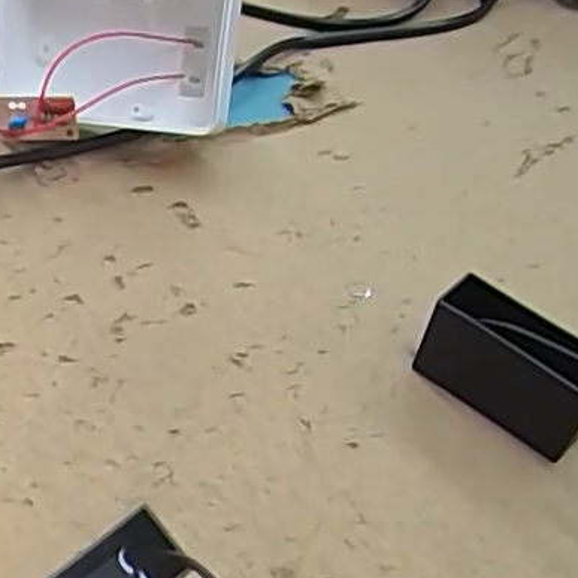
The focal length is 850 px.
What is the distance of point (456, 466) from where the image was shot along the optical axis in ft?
0.791

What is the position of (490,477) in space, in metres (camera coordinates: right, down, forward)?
(0.054, 0.052, 0.240)

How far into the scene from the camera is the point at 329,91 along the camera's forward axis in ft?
1.214

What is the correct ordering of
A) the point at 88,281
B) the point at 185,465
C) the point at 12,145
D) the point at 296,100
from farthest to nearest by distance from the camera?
the point at 296,100
the point at 12,145
the point at 88,281
the point at 185,465

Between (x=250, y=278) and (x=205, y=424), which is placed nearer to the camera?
(x=205, y=424)

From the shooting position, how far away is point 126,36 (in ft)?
1.027

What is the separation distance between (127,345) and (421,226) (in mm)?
116

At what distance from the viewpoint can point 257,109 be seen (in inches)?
14.10

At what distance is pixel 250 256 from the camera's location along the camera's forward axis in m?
0.293

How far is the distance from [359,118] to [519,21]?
0.397ft

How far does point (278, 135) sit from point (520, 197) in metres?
0.093

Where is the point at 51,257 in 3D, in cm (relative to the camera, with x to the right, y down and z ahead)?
(-8.0, -1.1, 27.9)

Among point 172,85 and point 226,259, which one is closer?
point 226,259

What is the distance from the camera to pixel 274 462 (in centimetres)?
23.3

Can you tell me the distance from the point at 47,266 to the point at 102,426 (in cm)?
6.8

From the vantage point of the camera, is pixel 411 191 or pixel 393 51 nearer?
pixel 411 191

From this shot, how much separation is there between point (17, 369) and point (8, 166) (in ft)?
0.317

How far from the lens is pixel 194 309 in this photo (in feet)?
0.893

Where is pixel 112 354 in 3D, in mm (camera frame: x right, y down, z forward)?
(-53, 20, 252)

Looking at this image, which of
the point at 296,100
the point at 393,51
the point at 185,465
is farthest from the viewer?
the point at 393,51

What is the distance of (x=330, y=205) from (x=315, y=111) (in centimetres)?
6.0

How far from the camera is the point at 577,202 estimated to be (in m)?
0.338

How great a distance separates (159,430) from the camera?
0.235 meters
